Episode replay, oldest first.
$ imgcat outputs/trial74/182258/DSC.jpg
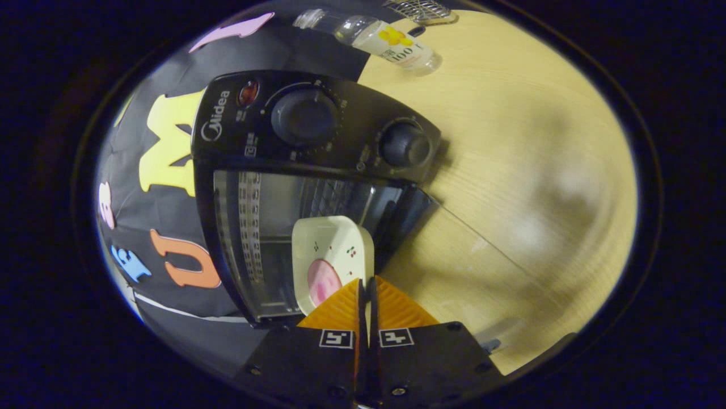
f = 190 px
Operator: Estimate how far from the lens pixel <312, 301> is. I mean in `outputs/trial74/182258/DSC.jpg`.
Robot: 0.221 m
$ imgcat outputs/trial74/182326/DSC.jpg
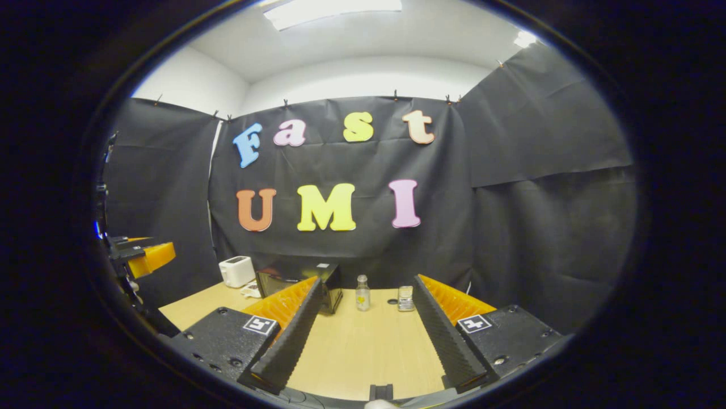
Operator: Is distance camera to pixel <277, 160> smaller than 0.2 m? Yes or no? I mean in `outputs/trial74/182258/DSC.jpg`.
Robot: yes
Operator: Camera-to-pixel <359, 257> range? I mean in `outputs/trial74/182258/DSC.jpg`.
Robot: 0.147 m
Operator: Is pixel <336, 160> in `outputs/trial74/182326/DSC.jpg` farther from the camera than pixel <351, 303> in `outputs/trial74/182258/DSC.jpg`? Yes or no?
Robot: yes
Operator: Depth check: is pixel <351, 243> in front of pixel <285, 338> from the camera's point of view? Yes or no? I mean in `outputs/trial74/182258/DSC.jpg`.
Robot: no
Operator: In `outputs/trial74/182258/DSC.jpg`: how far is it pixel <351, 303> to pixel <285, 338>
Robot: 0.055 m
